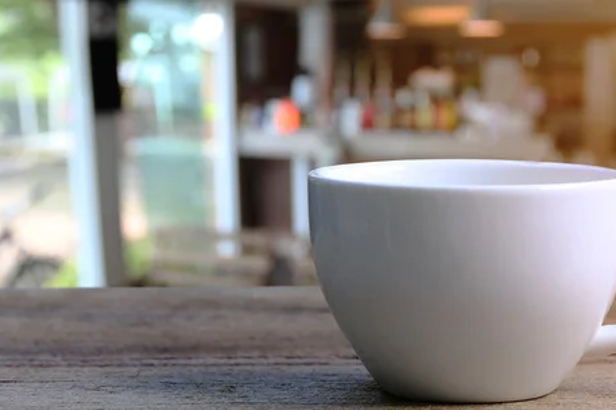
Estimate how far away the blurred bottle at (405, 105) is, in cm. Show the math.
Endpoints: (404, 86), (404, 128)
True span ≈ 24.2 cm
Span in pixels = 128 - 86 = 42 px
Focal length ≈ 740 px
Depth = focal length · true span / span in pixels = 740 · 24.2 / 42 = 426.4 cm
